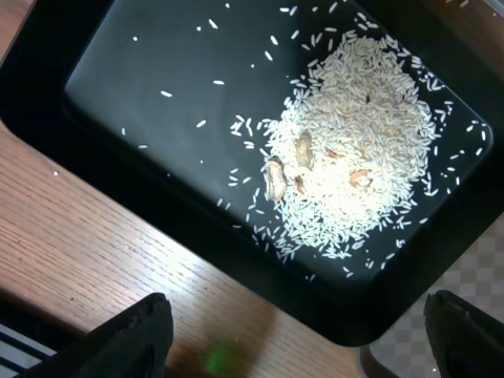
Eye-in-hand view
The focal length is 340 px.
| alignment offset from the gripper axis to the black tray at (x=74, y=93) | Left: 14.1 centimeters; up: 3.2 centimeters |
| gripper advance to level with the black tray | 14.9 centimeters |
